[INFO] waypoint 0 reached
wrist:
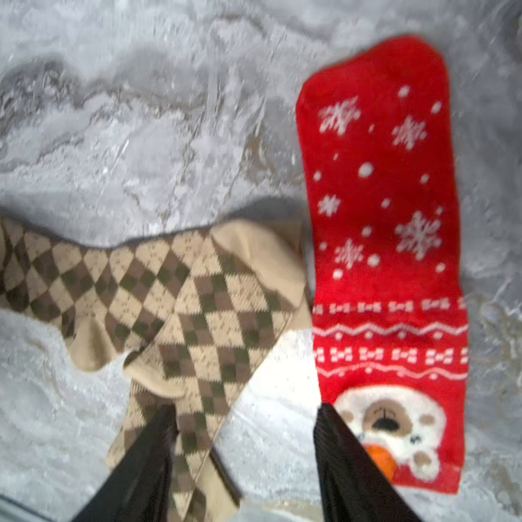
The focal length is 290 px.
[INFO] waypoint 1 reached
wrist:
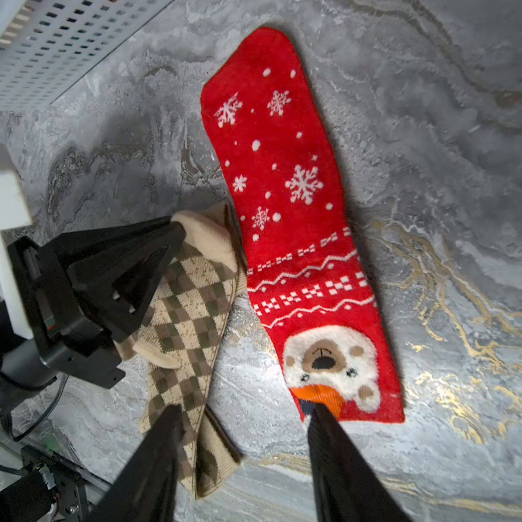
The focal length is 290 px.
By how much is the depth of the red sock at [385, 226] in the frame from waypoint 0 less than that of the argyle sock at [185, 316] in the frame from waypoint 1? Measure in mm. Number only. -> 80
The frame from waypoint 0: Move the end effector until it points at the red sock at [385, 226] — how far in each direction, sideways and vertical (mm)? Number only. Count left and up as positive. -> [-79, 26]
